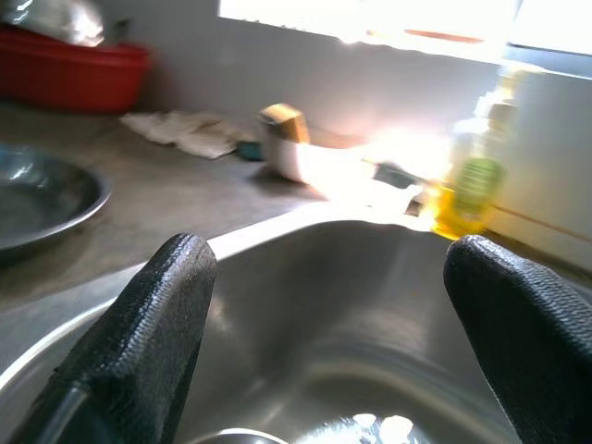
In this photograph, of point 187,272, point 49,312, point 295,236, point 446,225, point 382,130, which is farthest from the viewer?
point 382,130

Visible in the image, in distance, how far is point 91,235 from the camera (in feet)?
0.902

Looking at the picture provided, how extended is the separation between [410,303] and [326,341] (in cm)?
11.0

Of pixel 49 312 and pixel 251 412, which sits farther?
pixel 251 412

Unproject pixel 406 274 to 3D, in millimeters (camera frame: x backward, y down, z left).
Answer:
(-436, 66, -125)

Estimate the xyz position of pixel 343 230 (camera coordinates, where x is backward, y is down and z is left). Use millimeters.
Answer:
(-410, 14, -49)

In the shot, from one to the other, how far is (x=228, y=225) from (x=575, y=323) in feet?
0.977

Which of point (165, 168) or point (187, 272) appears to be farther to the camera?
point (165, 168)

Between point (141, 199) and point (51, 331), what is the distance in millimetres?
184

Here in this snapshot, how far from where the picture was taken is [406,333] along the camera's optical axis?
453mm

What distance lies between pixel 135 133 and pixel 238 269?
1.181 feet

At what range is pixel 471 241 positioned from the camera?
0.092m

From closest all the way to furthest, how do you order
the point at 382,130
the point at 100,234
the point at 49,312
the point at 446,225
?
the point at 49,312, the point at 100,234, the point at 446,225, the point at 382,130

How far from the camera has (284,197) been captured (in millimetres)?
433

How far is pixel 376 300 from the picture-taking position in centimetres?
44.6

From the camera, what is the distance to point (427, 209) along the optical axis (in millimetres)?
438

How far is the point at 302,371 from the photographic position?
435mm

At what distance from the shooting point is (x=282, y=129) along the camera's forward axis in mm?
450

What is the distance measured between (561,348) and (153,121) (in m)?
0.659

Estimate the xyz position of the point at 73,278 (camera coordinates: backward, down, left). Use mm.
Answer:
(-226, 37, 136)

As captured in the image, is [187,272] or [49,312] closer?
[187,272]

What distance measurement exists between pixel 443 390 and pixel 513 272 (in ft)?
1.409

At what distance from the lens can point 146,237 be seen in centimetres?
28.9
